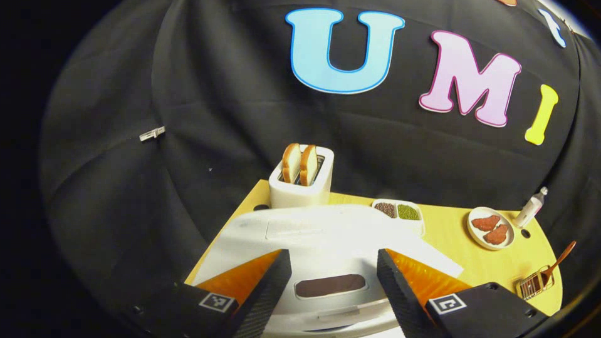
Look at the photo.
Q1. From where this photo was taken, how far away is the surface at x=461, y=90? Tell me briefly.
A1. Roughly 15.6 in from the viewpoint.

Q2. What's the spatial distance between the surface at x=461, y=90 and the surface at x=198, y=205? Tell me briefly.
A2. Close to 42.9 in.

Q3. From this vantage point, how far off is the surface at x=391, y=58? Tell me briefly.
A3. It's 16.4 in away.

